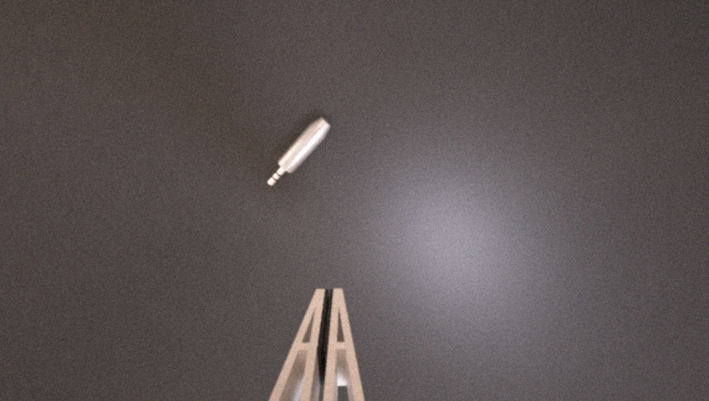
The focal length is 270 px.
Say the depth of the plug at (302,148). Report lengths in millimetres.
140 millimetres
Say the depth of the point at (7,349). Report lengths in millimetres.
208 millimetres
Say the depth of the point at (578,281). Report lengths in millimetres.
178 millimetres
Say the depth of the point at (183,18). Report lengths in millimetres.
130 millimetres
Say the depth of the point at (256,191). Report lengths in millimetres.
160 millimetres
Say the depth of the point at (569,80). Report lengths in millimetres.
137 millimetres
